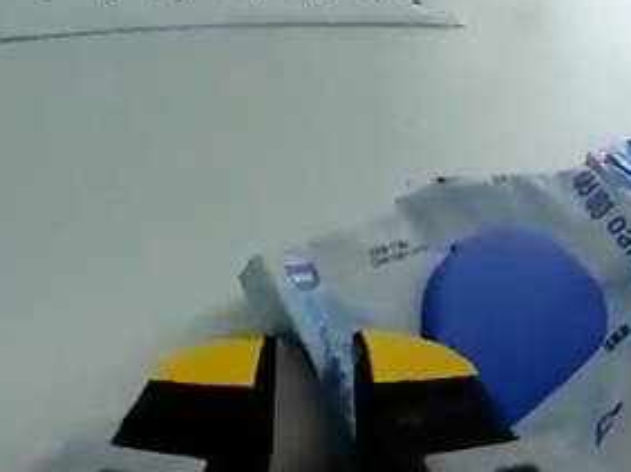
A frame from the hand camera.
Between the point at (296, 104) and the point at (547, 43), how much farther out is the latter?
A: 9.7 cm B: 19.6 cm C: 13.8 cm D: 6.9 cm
C
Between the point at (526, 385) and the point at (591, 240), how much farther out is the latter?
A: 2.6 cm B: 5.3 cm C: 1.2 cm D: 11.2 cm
B
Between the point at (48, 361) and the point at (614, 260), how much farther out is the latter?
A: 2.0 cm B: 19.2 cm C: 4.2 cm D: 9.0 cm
D
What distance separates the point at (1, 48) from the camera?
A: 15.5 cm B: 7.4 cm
A
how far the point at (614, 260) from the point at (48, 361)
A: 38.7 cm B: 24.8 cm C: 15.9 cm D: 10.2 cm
B
